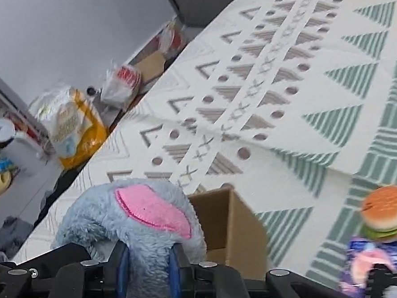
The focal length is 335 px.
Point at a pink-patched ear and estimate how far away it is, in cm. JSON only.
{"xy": [153, 210], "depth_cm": 14.4}
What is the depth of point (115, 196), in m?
0.15
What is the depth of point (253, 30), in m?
0.54
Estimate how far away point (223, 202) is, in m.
0.27
